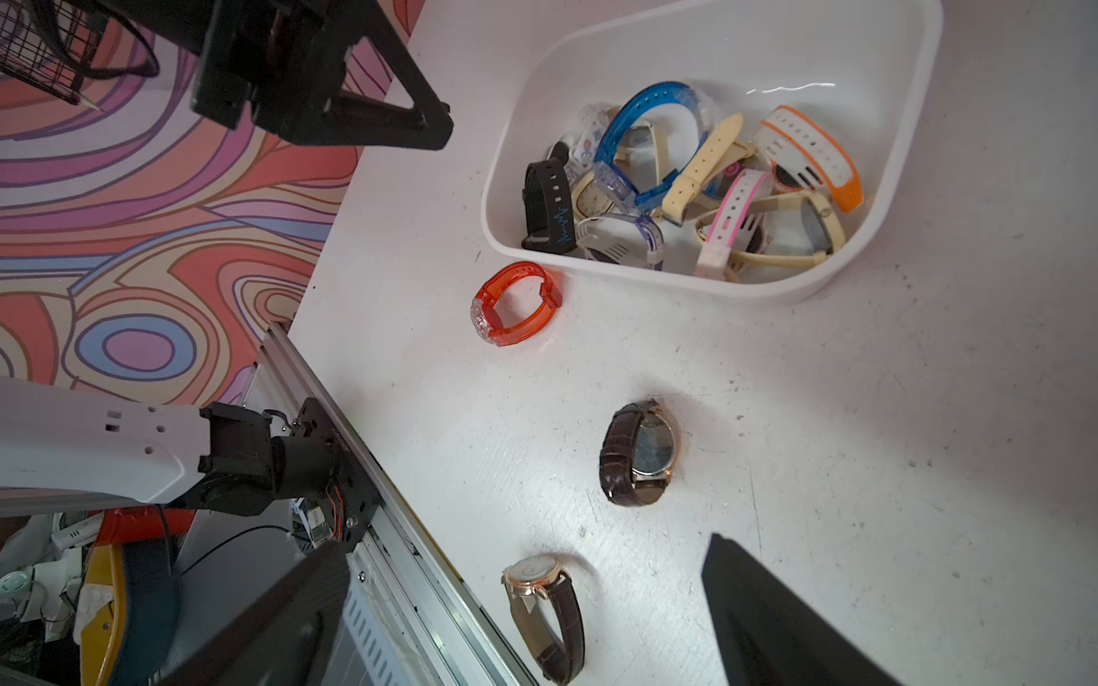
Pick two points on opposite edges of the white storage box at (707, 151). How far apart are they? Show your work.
Physical span ≈ 26.1 cm
Edges: (497, 151), (907, 151)
Apparent span = 907 − 497 = 410 px
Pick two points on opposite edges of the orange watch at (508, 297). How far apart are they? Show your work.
Physical span ≈ 6.5 cm
Edges: (492, 277), (536, 333)
Apparent span = √((536 − 492)² + (333 − 277)²) = 71 px
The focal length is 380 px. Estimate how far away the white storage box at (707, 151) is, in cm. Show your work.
Distance = focal length × physical span ÷ apparent span = 380 × 26.1 ÷ 410 = 24.2 cm
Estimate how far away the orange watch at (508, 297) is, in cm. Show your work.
Distance = focal length × physical span ÷ apparent span = 380 × 6.5 ÷ 71 = 34.8 cm
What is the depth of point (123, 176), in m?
0.467
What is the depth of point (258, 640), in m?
0.063
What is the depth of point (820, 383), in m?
0.217
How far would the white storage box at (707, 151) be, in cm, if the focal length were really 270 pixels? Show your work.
Distance = focal length × physical span ÷ apparent span = 270 × 26.1 ÷ 410 = 17.2 cm
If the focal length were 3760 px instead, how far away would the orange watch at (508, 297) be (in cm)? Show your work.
Distance = focal length × physical span ÷ apparent span = 3760 × 6.5 ÷ 71 = 344.2 cm
